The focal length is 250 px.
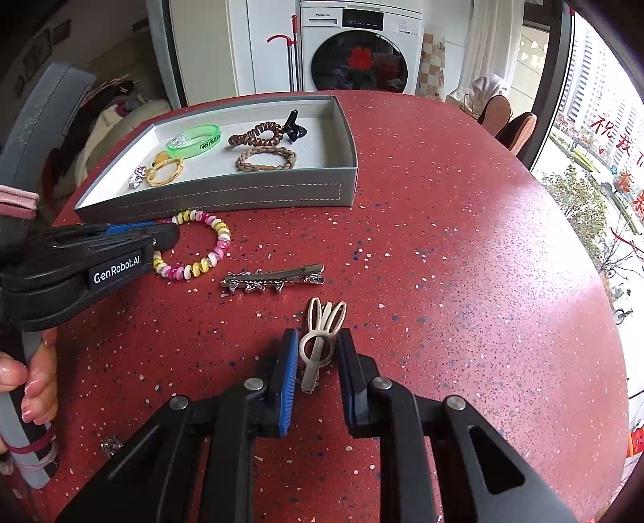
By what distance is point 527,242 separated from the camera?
0.565 ft

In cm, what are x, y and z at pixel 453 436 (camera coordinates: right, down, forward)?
(3.7, 4.4, 4.9)

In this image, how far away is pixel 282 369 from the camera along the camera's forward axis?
0.267ft

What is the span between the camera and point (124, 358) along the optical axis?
0.393 feet

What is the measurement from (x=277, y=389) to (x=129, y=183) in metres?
0.282

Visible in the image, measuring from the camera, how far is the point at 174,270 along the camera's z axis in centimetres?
15.2

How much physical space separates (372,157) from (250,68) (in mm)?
1248

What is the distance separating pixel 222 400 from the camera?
6.4cm

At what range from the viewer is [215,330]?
5.29 inches

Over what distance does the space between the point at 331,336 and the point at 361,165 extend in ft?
0.581

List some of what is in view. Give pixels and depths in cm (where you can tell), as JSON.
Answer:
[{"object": "red speckled table", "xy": [443, 241], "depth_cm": 17.0}, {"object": "pink-yellow spiral hair tie", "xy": [201, 246]}, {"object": "grey tray", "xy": [226, 193], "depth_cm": 17.3}, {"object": "silver star clip", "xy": [274, 278], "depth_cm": 14.6}, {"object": "beige rabbit hair clip", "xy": [320, 342], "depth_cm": 12.3}]

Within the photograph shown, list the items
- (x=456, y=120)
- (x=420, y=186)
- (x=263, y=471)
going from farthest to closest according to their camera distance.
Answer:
(x=456, y=120) → (x=420, y=186) → (x=263, y=471)

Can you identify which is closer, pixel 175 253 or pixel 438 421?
pixel 438 421

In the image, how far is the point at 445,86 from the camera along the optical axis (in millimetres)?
965

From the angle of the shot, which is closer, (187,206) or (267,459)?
(267,459)

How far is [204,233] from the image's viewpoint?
178 mm

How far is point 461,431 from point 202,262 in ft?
0.538

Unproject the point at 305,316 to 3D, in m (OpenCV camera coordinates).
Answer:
(-0.006, 0.024, 0.139)
